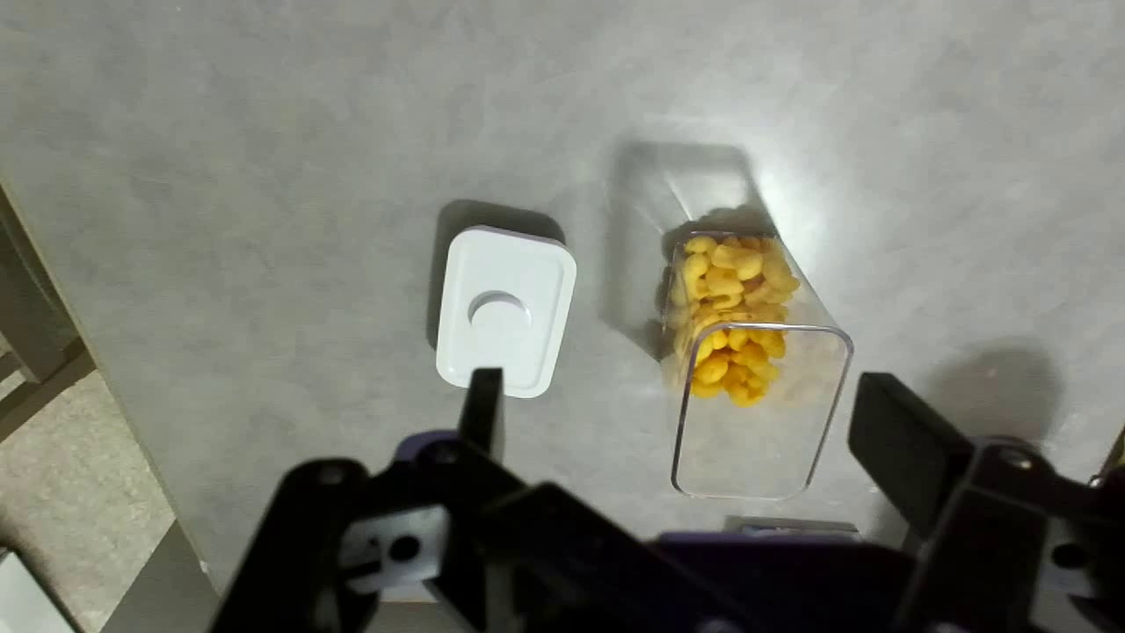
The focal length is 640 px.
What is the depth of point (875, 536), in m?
0.728
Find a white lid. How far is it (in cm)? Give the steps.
Pixel: (510, 269)
Edges: (442, 300), (564, 323)
Size in the image = √((564 - 442)² + (323 - 300)²) = 124 px
Actual size ≈ 10.7 cm
Depth = focal length · actual size / size in the image = 640 · 10.7 / 124 = 55.2 cm
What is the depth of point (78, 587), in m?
2.087
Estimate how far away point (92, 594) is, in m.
2.111
